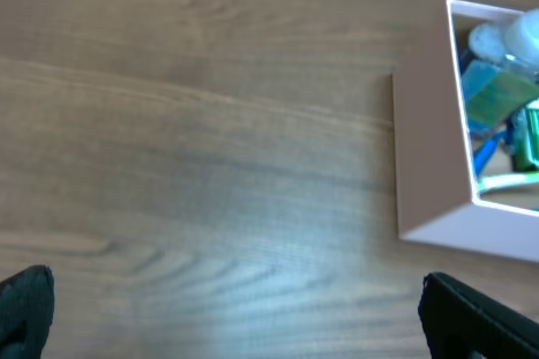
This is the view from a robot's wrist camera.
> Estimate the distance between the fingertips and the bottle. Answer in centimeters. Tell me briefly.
Straight-line range from the fingertips to the bottle: 30.6 cm.
